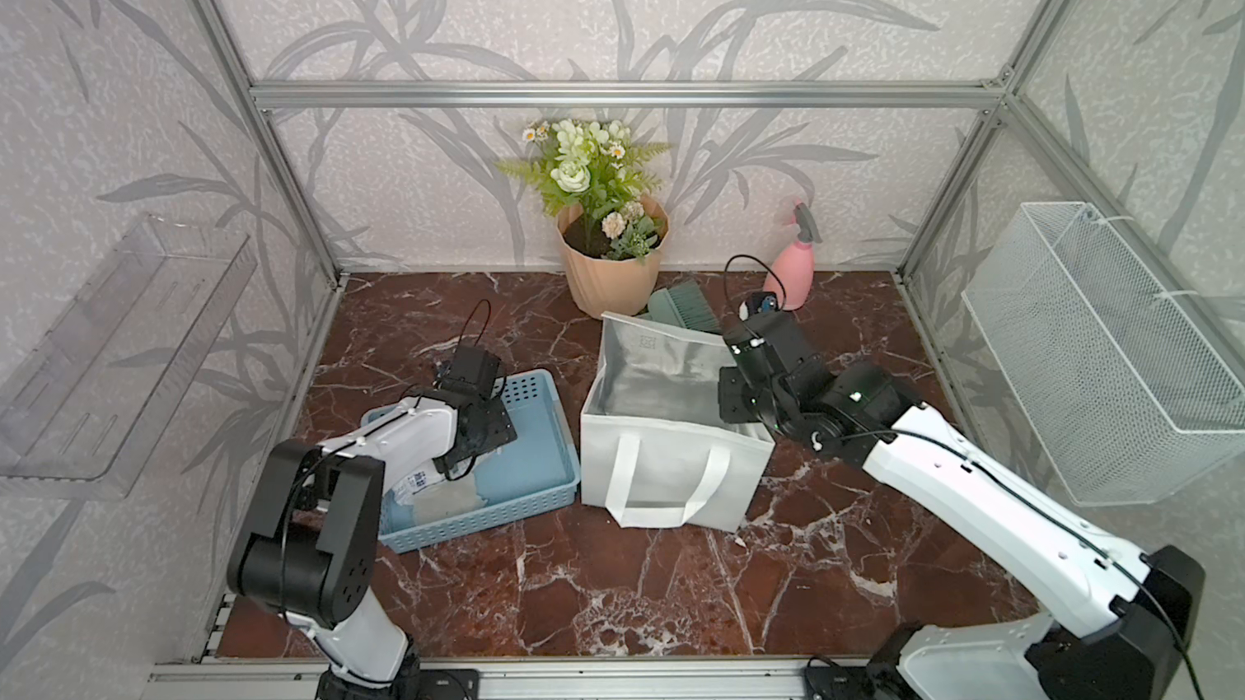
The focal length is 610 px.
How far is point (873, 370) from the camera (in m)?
0.535
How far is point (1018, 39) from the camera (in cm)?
91.7
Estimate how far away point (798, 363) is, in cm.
56.3
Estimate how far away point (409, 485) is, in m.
0.899
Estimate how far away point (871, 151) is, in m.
1.076
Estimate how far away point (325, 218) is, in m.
1.172
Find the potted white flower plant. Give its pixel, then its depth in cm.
(610, 228), 103.2 cm
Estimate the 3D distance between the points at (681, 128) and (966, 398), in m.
0.707
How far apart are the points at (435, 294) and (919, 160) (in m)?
0.934
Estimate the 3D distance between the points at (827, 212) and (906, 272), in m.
0.236
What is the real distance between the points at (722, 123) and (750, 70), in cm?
9.7
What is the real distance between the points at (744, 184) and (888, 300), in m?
0.374
